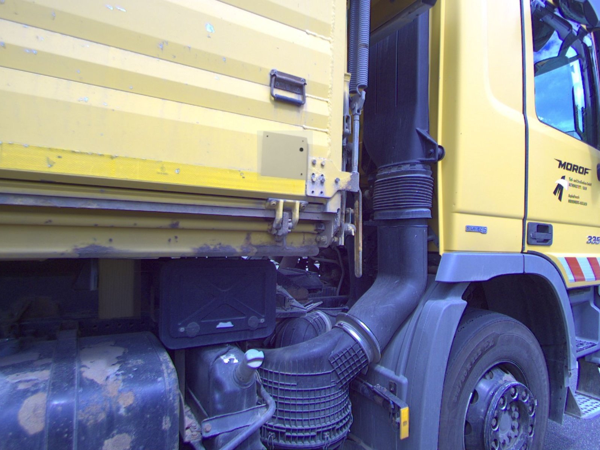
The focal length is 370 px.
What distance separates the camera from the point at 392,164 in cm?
168

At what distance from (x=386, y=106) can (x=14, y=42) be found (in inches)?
57.3

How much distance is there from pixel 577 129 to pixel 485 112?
0.82 metres

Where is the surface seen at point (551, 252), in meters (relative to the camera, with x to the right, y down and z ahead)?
(1.43, 0.15, 2.10)

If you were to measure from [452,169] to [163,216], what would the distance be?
121 centimetres

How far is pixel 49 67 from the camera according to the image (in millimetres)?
1150

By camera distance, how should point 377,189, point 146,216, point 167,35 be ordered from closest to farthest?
point 167,35 → point 146,216 → point 377,189

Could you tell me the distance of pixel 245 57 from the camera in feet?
3.69

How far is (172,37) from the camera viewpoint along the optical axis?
40.0 inches

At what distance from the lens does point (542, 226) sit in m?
2.05

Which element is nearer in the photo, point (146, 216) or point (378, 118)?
point (146, 216)

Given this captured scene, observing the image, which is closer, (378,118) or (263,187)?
(263,187)

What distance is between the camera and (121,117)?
4.14 ft

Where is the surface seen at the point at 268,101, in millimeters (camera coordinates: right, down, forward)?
(-101, -387, 1204)

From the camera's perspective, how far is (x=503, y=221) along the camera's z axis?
1.81 metres

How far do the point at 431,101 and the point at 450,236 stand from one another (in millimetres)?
592

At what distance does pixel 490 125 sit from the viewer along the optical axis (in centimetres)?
166

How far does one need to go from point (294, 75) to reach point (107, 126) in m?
0.65

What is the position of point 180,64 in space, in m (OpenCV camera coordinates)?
(-0.34, -0.44, 1.06)

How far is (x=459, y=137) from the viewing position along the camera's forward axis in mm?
1612

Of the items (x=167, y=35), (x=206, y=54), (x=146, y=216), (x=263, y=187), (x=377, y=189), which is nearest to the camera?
(x=167, y=35)

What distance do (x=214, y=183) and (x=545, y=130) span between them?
185cm

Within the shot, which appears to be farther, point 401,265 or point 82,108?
point 401,265
